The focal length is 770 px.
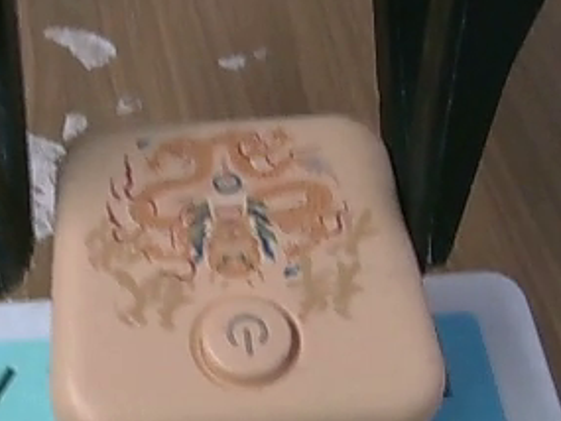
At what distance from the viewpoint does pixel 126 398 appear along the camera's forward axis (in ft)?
0.336

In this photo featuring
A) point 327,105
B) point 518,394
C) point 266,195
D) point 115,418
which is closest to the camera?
point 115,418

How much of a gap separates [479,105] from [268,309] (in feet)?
0.134

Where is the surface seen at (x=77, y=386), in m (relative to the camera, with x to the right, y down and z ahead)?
(-0.028, 0.024, 0.103)

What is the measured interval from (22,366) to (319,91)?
0.138 metres

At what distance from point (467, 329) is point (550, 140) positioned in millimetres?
98

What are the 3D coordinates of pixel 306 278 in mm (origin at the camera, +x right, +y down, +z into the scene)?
(3, 10, 115)

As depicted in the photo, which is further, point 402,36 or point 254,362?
point 402,36

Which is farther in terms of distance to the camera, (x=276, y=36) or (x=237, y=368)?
(x=276, y=36)

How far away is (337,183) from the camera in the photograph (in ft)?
0.415

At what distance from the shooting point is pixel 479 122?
0.373 ft

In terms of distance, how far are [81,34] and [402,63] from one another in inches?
6.39

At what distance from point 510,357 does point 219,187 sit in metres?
0.088

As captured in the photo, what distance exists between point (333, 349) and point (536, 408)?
8.1 cm

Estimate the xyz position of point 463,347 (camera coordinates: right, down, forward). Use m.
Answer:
(0.040, 0.031, 0.177)

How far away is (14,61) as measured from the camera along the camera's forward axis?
133 mm

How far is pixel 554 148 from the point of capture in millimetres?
252

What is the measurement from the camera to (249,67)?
0.859ft

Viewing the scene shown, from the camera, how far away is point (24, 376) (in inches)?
6.40

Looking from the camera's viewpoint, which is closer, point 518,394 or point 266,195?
point 266,195

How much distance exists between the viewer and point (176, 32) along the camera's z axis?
0.881 feet

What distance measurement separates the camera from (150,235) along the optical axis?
117 mm

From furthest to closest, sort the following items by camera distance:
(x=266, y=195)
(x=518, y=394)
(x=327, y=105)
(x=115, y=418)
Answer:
(x=327, y=105) > (x=518, y=394) > (x=266, y=195) > (x=115, y=418)
